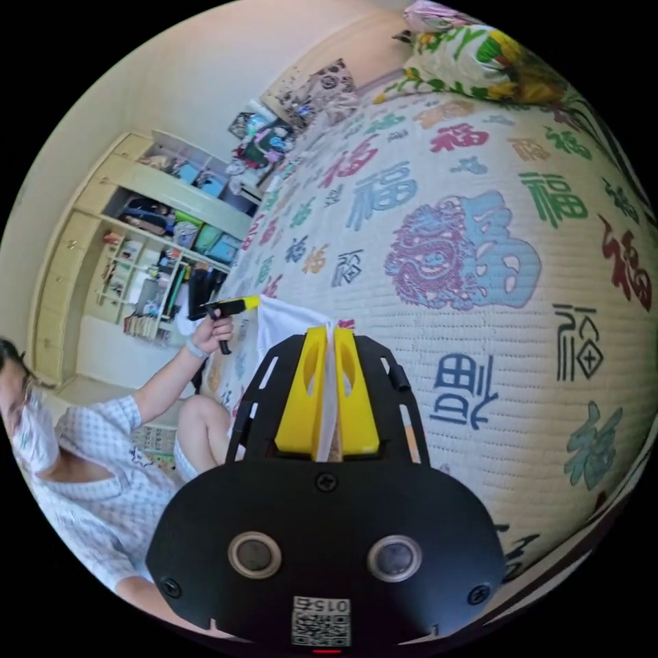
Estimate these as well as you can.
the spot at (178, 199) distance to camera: 159.8 centimetres
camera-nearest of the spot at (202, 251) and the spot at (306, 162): the spot at (306, 162)
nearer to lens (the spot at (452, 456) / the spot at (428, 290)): the spot at (452, 456)
